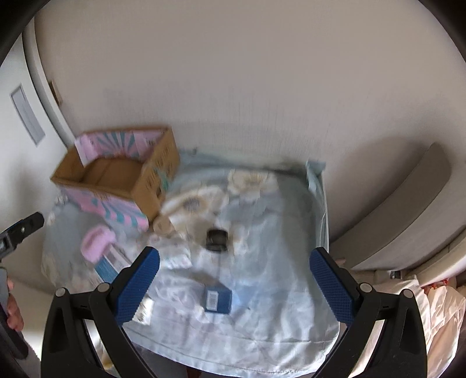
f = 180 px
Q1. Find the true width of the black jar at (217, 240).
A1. Around 33 mm, I'd say.

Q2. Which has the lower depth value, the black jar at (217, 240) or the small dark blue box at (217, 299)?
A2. The small dark blue box is closer.

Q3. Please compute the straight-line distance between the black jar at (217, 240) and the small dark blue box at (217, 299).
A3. Straight line: 89 mm.

